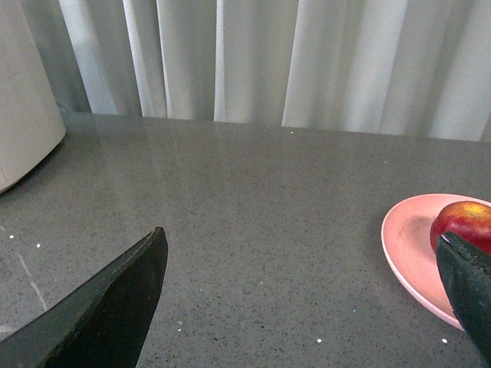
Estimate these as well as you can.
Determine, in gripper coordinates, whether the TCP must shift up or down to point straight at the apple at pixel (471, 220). down
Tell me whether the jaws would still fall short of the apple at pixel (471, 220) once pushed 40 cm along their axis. no
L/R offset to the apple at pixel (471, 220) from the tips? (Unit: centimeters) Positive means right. 21.6
